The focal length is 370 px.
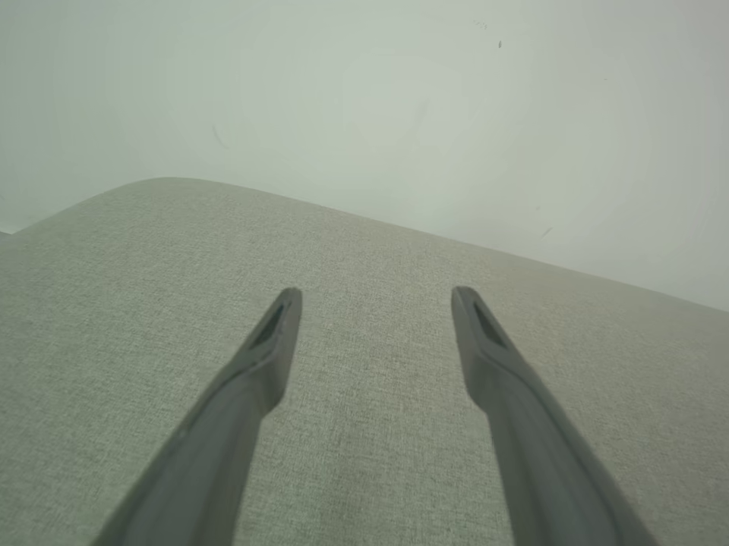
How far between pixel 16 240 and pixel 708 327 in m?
0.73

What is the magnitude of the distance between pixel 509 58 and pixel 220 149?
0.48 m

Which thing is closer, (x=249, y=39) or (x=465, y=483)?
(x=465, y=483)

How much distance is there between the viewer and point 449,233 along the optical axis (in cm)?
65.8

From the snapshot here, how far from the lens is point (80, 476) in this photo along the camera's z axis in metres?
0.16

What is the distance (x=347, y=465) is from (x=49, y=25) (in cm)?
78.4

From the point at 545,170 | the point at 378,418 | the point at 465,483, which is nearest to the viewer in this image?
the point at 465,483

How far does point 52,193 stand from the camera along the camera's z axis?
70.2 centimetres

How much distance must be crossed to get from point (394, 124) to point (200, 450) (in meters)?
0.60

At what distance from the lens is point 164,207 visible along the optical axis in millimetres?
398

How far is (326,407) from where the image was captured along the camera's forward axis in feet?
0.70

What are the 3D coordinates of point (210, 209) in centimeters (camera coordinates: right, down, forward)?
(-16.8, -7.0, 40.8)

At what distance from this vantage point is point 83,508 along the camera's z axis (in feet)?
0.50

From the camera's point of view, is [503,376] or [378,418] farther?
[378,418]

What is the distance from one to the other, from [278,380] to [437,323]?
22.5 centimetres

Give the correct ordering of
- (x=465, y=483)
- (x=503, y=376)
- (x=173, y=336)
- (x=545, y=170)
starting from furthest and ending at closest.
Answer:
1. (x=545, y=170)
2. (x=173, y=336)
3. (x=465, y=483)
4. (x=503, y=376)

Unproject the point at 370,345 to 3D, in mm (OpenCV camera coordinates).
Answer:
(5, 52, 260)

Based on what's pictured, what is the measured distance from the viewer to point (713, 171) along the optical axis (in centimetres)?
56.5

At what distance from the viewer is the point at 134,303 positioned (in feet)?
0.84

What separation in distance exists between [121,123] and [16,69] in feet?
0.62

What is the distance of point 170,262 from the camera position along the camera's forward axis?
30.4 cm

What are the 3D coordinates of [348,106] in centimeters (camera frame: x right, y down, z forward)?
(-2.5, -26.2, 58.5)

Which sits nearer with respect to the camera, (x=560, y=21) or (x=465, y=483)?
(x=465, y=483)
